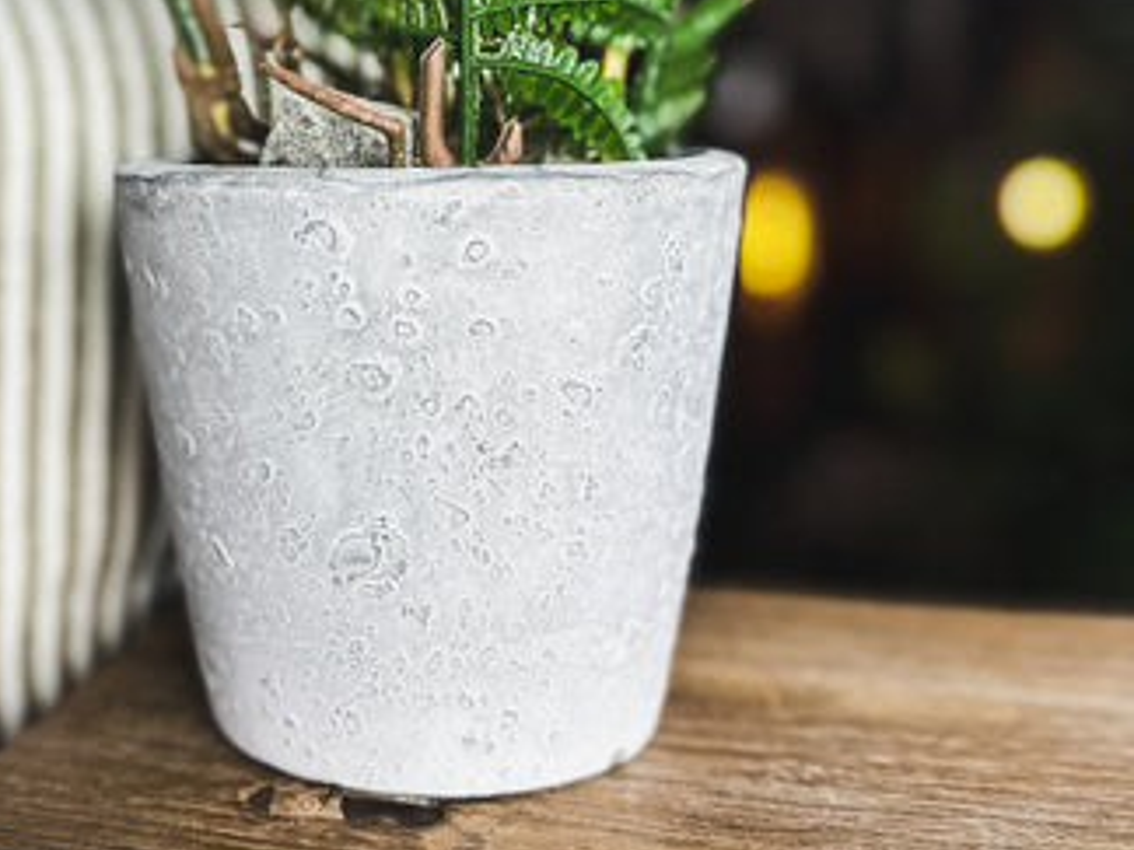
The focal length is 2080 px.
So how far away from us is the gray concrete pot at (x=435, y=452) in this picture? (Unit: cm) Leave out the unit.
40.9
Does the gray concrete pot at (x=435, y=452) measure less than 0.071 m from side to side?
No
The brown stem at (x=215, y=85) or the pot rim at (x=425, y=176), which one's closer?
pot rim
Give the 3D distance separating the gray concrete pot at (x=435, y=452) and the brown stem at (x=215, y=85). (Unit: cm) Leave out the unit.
10.9
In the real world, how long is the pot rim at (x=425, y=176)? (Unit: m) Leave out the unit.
0.129
